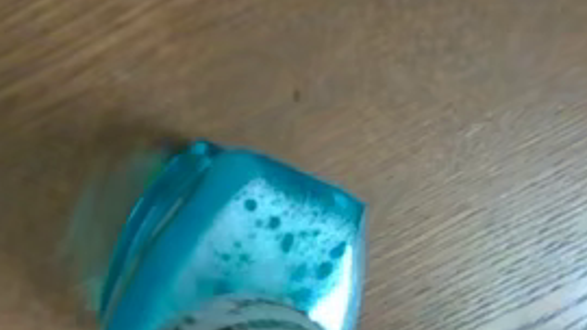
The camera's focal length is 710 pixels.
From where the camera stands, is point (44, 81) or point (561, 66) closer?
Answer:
point (44, 81)
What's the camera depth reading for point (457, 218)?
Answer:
26.3 cm
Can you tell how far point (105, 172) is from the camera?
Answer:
23.8 cm
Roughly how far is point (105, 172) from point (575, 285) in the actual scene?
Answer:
17.5 cm
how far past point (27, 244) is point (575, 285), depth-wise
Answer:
3.9 cm
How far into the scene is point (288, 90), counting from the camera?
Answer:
25.0 cm
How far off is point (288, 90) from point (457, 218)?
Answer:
7.7 cm
